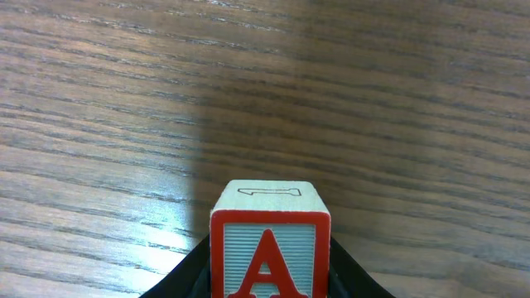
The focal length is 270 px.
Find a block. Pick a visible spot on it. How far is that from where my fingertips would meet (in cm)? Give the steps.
Where the fingertips would meet: pixel (264, 244), depth: about 9.5 cm
Block: pixel (269, 216), depth: about 6.6 cm
Forward = object depth - fingertip depth = 6.6 - 9.5 = -2.9 cm
Right of the fingertips: about 0.2 cm
Down from the fingertips: about -1.7 cm
Total distance = sqrt(forward^2 + right^2 + down^2) = sqrt((-2.9)^2 + 0.2^2 + (-1.7)^2) = 3.4 cm
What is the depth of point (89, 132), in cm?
9.3
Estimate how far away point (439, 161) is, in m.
0.095
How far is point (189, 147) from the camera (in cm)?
9.4
